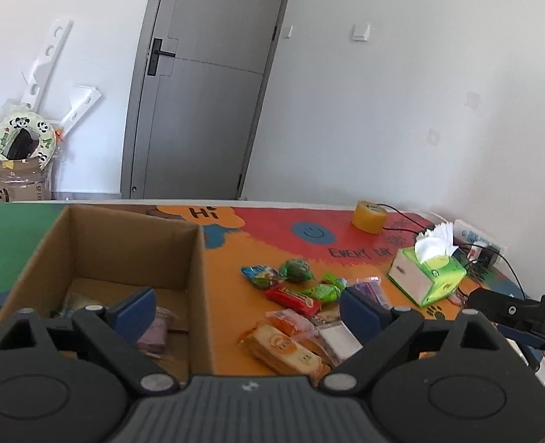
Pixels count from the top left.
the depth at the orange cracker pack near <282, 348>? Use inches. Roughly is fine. 12 in
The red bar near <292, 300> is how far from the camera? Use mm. 388 mm
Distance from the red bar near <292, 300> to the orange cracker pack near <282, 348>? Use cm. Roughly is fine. 9 cm
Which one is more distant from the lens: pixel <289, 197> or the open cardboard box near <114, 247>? pixel <289, 197>
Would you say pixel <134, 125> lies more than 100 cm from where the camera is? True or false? true
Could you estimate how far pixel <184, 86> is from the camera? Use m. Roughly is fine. 1.72 m
